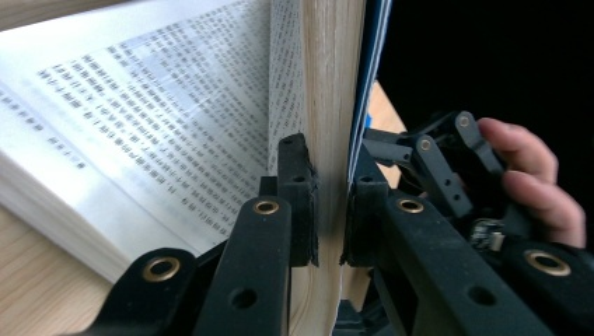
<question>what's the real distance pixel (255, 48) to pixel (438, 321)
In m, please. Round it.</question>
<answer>0.25 meters</answer>
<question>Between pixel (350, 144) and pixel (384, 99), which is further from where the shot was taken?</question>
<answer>pixel (384, 99)</answer>
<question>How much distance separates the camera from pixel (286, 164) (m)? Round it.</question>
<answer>0.10 meters</answer>
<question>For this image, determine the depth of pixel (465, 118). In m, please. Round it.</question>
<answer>0.15 meters</answer>
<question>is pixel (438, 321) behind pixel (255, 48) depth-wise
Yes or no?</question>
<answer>no</answer>
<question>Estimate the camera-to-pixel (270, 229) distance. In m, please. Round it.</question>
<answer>0.07 meters</answer>
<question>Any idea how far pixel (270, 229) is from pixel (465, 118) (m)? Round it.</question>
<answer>0.13 meters</answer>
